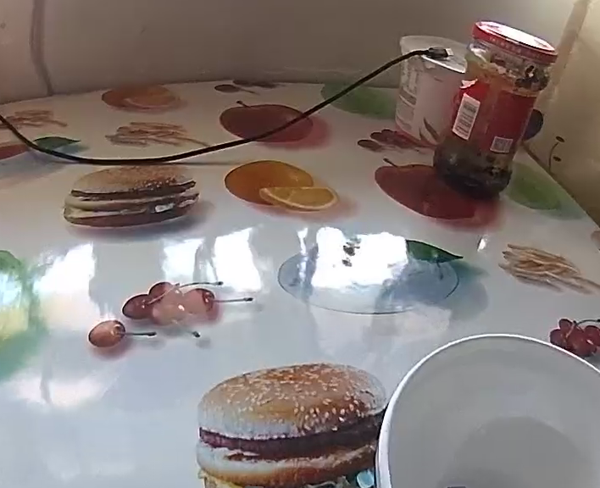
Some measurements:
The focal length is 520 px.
* **lens-to-surface at x=2, y=391 distance (centimetres):** 21.2
* **the surface at x=543, y=306/the surface at x=111, y=434 closer to camera:** surface at x=111, y=434
* **camera range gap the surface at x=27, y=39 over the surface at x=391, y=267 (centimetres):** 13.3
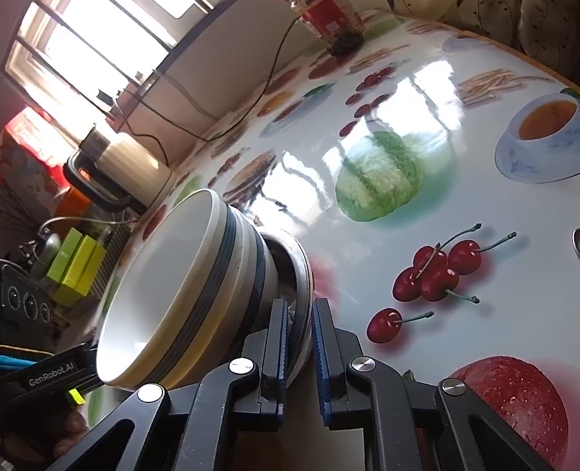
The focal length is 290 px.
* **lens-to-surface at x=348, y=232 distance (centimetres):** 18.6
* **the surface at x=85, y=28/the surface at x=336, y=200 closer to camera:** surface at x=336, y=200
* **camera range gap the surface at x=485, y=255 over the surface at x=184, y=339 (centimetres):** 2.3
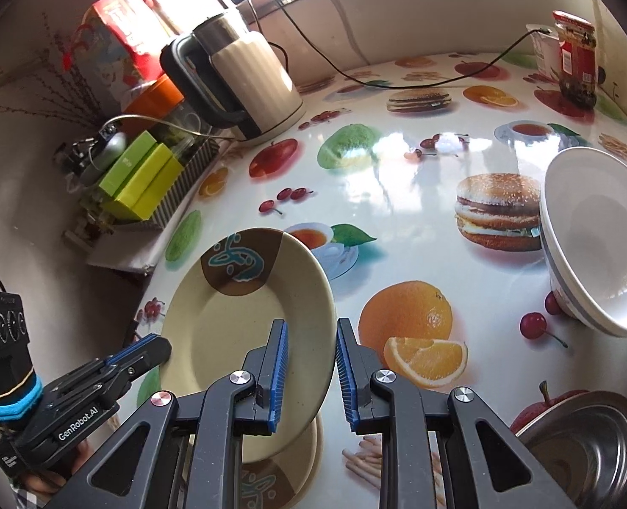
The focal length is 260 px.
* **lens-to-surface at x=360, y=48 distance (centimetres):** 40.8
* **the surface at x=234, y=416/the surface at x=448, y=196 closer to camera:** surface at x=234, y=416
* **camera range gap the surface at x=149, y=310 over the surface at x=528, y=278 (centimetres):** 17.6
